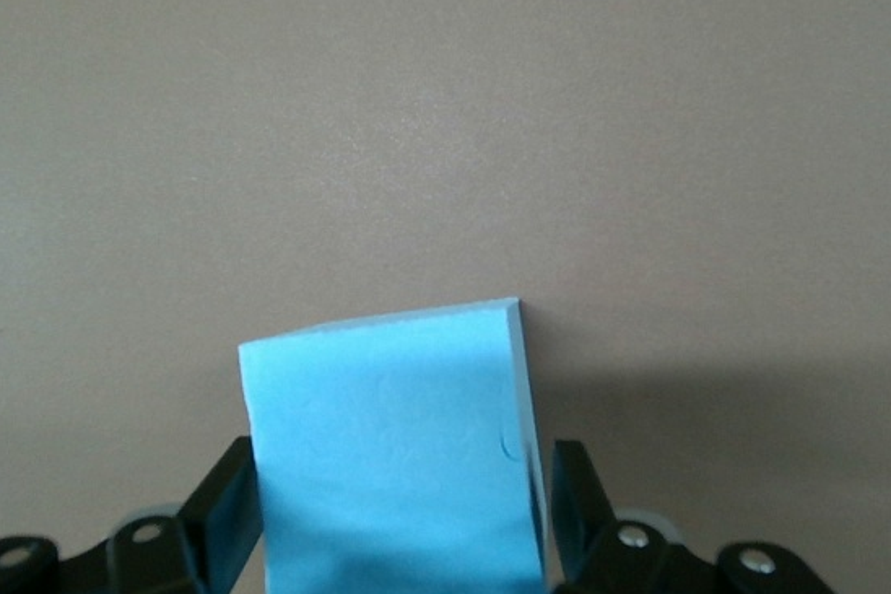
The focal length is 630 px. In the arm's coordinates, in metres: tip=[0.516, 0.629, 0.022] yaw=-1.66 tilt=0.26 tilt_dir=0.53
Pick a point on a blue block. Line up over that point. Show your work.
Blue block: pixel (392, 423)
Where the gripper would land: (414, 464)
Offset right in the image ≈ 0.004 m
Offset up in the image ≈ 0.019 m
Image right, in the arm's axes = (cos(yaw), sin(yaw)) = (cos(-1.66), sin(-1.66)) = (-0.089, -0.996)
Image up, in the arm's axes = (-sin(yaw), cos(yaw)) = (0.996, -0.089)
Move = offset right × image right + offset up × image up = 0.004 × (-0.089, -0.996) + 0.019 × (0.996, -0.089) = (0.019, -0.006) m
New position = tip + move = (0.516, 0.629) + (0.019, -0.006) = (0.535, 0.623) m
Distance to move = √(0.019² + (-0.006)²) = 0.01992 m
Lined up before moving (within 0.02 m)? 0.01992 < 0.02, so yes
